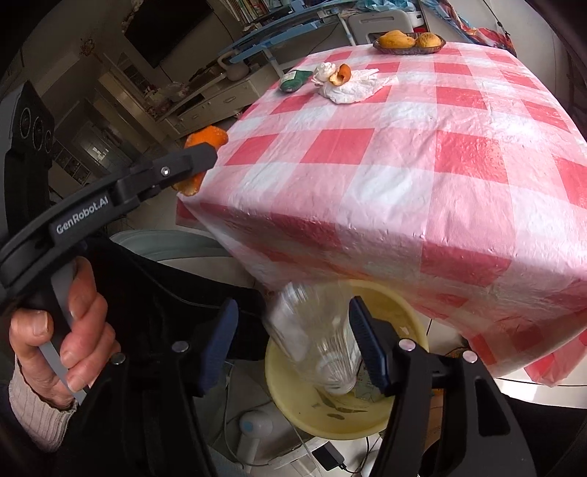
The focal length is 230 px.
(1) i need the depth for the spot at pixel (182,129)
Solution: about 205.2 cm
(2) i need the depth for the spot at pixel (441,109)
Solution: about 14.8 cm
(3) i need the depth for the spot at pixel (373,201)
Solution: about 13.1 cm
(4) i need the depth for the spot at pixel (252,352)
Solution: about 35.5 cm
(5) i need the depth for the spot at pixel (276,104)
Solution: about 29.9 cm
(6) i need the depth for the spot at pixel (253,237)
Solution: about 25.6 cm
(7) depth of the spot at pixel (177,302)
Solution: about 26.6 cm
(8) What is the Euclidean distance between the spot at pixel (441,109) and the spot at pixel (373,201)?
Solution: about 13.6 cm
